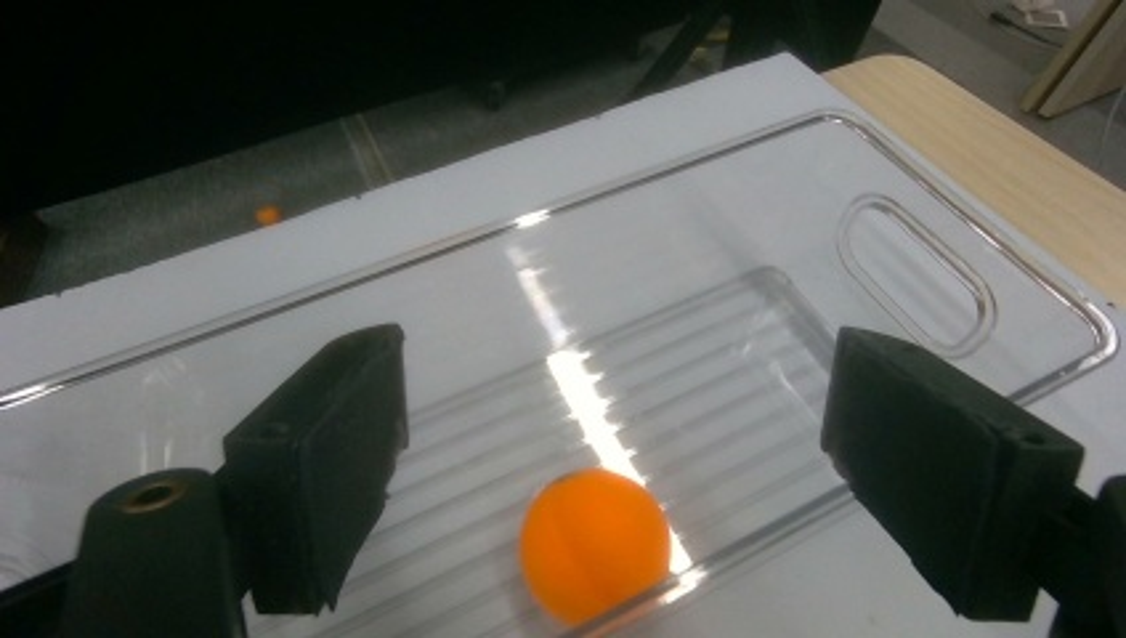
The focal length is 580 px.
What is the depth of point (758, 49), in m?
1.266
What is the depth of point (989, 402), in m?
0.071
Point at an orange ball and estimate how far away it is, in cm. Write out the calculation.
Location: (596, 543)
Edge pixels: (523, 575), (658, 507)
Apparent size = √((658 − 523)² + (575 − 507)²) = 151 px
Real size ≈ 3.8 cm
Depth = focal length × real size ÷ apparent size = 580 × 3.8 ÷ 151 = 14.6 cm
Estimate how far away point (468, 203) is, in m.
0.263
